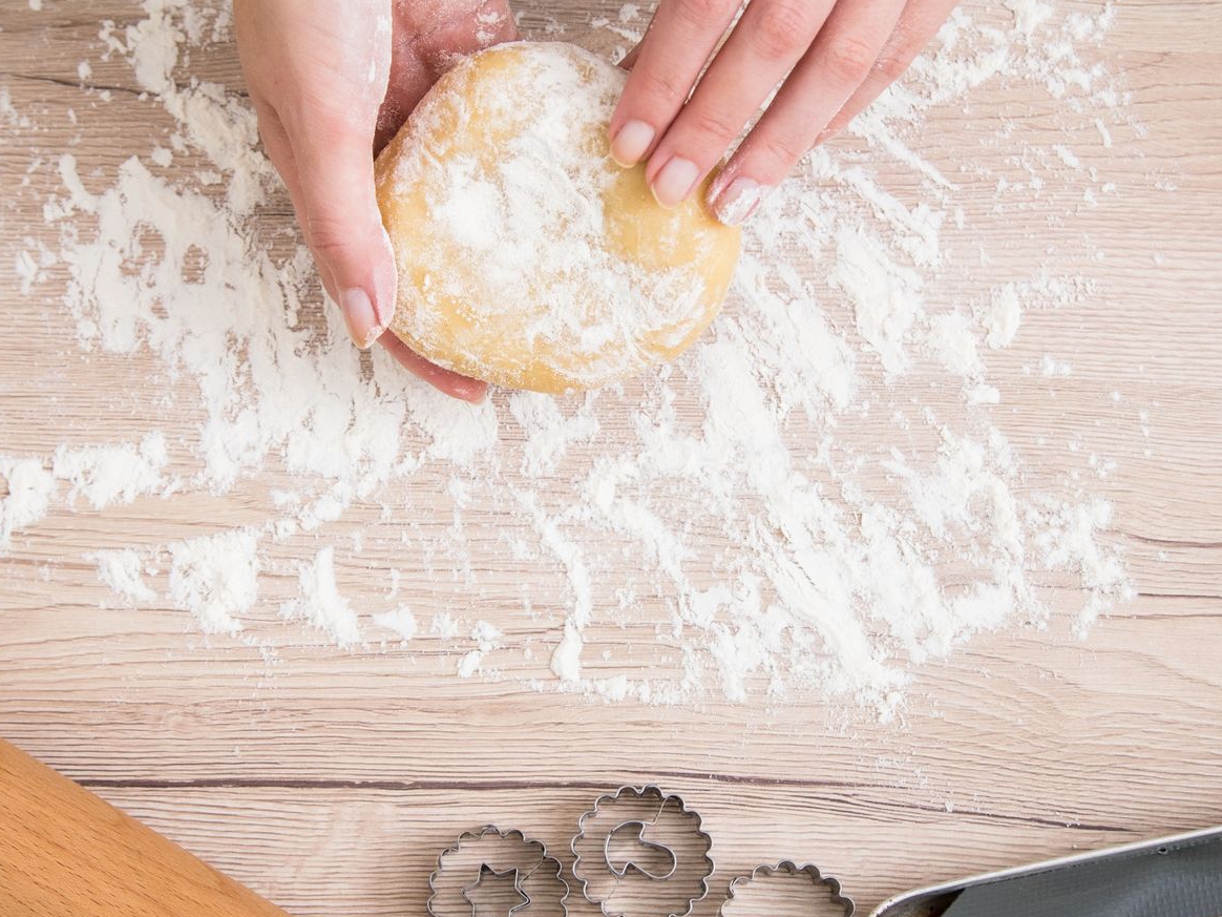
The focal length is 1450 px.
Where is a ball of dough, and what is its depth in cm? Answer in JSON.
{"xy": [539, 231], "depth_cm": 38.2}
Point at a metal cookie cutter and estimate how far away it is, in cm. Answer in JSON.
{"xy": [641, 856], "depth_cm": 42.1}
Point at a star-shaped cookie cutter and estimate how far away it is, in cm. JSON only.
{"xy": [496, 897], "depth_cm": 41.5}
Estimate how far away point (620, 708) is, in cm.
42.7
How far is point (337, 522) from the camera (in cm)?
43.3
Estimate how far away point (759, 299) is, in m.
0.447
